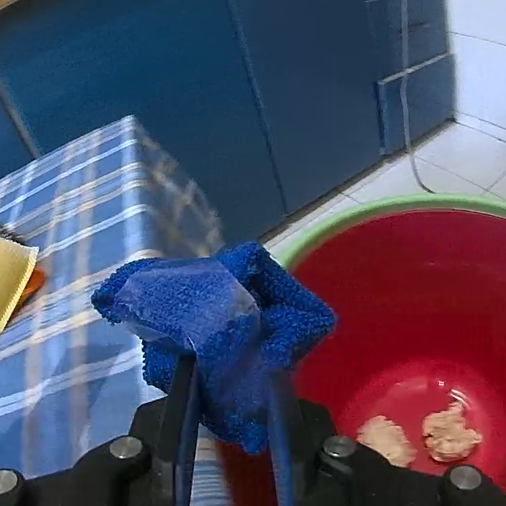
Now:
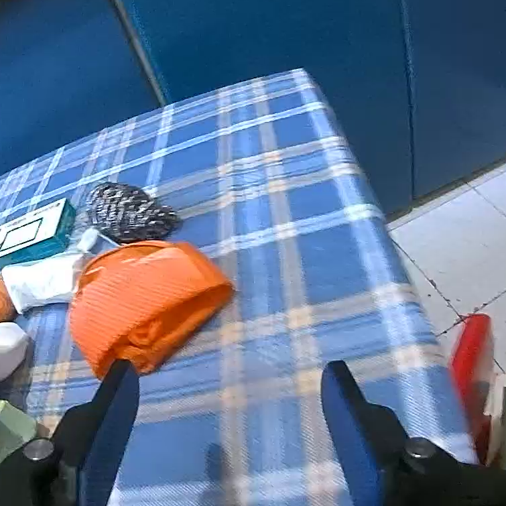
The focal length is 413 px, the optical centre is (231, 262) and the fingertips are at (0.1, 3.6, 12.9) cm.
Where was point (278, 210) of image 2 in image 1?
[84, 220]
